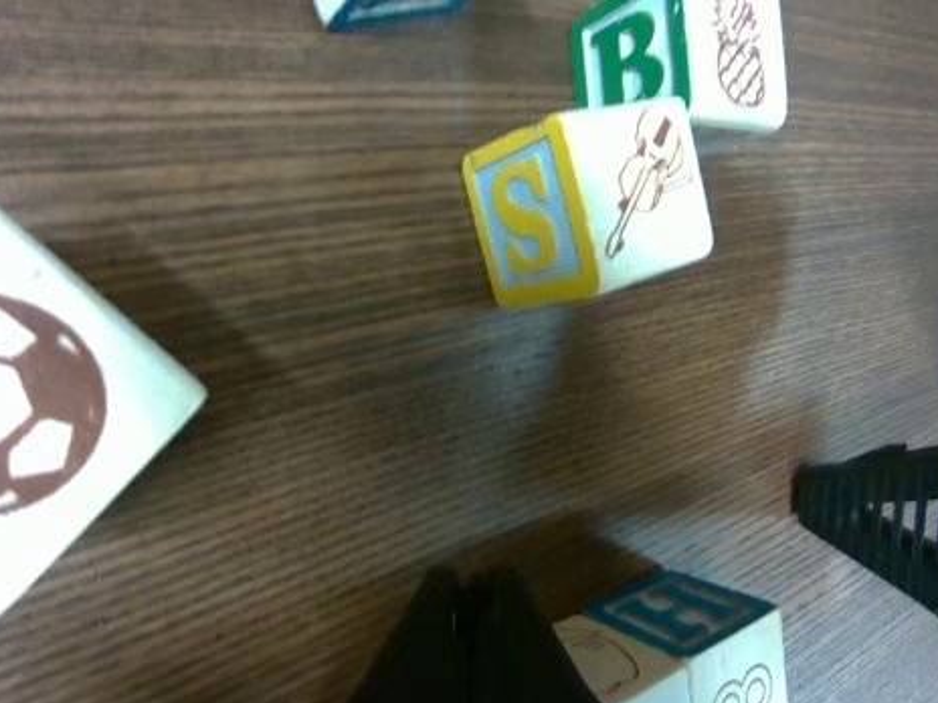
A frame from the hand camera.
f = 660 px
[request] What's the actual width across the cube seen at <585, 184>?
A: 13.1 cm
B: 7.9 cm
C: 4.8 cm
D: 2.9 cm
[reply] D
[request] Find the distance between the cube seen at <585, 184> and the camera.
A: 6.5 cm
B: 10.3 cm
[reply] B
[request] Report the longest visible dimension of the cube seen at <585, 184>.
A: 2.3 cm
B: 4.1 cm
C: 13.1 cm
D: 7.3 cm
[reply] B
